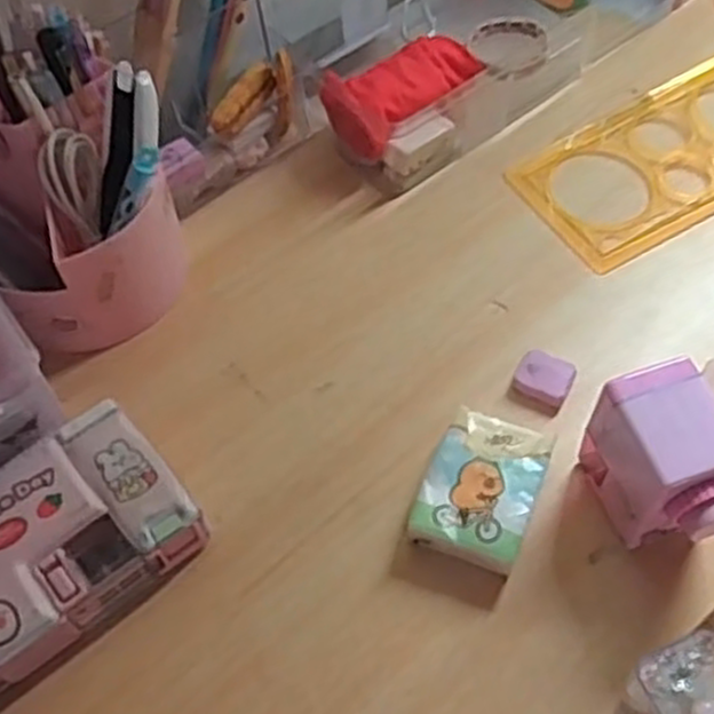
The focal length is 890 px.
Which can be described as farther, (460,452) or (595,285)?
(595,285)

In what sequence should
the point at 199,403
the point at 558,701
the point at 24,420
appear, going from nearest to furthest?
the point at 558,701 < the point at 24,420 < the point at 199,403

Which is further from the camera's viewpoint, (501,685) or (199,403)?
(199,403)

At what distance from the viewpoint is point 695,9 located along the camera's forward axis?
0.654 metres

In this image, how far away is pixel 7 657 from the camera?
39.5 cm

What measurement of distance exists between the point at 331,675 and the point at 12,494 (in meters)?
0.174

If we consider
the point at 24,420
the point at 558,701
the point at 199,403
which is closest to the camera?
the point at 558,701

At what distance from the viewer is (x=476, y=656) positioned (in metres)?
0.410

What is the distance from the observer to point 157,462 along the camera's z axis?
0.440 meters

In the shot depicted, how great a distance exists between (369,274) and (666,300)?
6.97 inches

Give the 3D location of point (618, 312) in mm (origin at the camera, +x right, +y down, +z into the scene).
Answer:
(153, -26, 512)

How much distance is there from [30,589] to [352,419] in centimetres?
18.0

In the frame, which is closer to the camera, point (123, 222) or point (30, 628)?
point (30, 628)

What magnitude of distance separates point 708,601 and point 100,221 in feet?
1.211

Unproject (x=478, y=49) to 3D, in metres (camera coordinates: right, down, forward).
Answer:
(0.081, -0.202, 0.587)

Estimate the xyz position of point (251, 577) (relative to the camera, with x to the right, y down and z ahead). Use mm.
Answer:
(-52, 108, 438)

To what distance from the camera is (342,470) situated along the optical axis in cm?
46.9

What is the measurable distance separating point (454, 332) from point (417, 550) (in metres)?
0.136

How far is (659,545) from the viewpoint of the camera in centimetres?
43.4

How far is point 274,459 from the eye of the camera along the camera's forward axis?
474mm

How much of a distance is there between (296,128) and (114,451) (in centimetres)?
26.6

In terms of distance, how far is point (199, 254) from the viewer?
550mm

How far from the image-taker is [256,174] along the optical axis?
1.941 ft
